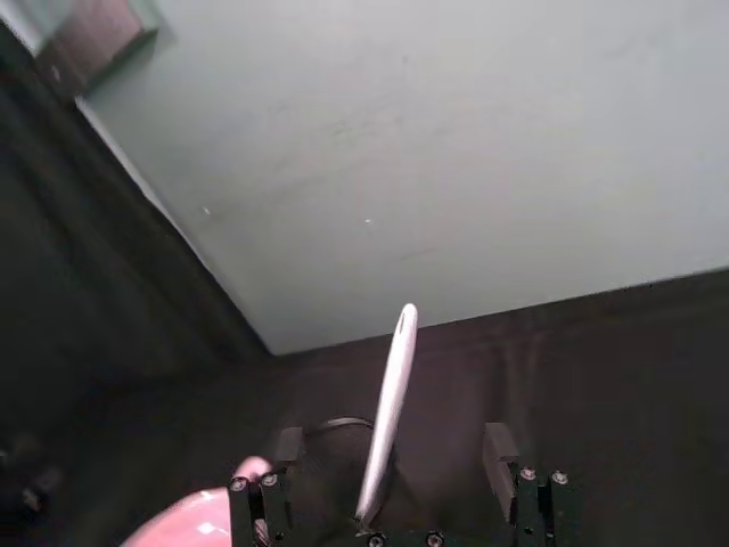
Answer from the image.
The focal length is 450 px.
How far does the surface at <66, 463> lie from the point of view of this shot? ~0.668 metres
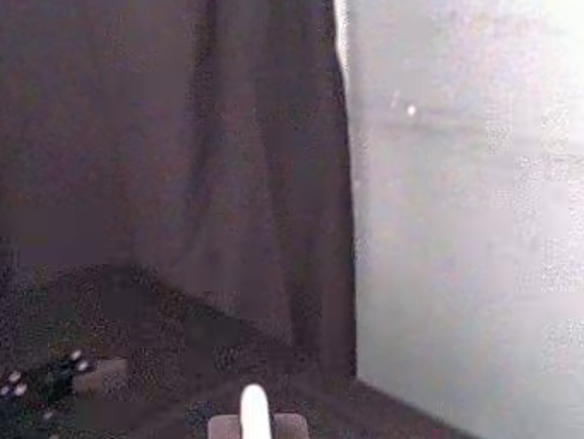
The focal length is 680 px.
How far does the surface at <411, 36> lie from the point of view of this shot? ~0.833 metres
